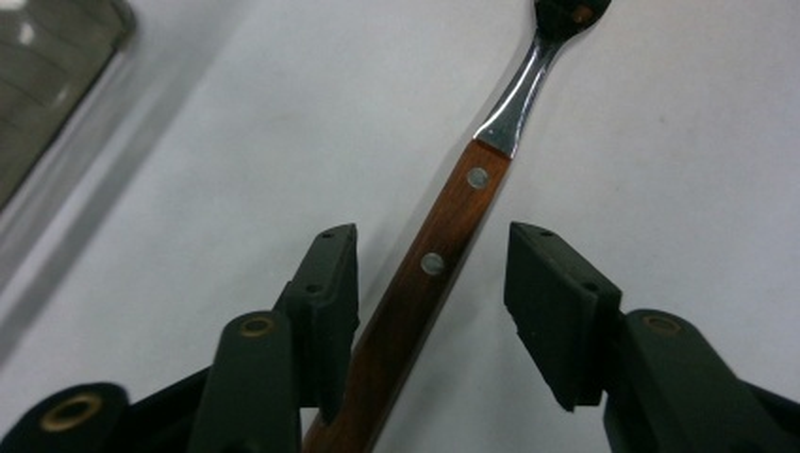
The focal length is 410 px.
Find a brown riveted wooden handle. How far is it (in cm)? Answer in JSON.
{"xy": [400, 323], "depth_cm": 11.0}
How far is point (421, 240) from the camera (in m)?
0.113
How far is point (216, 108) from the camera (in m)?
0.124
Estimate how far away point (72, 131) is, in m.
0.123
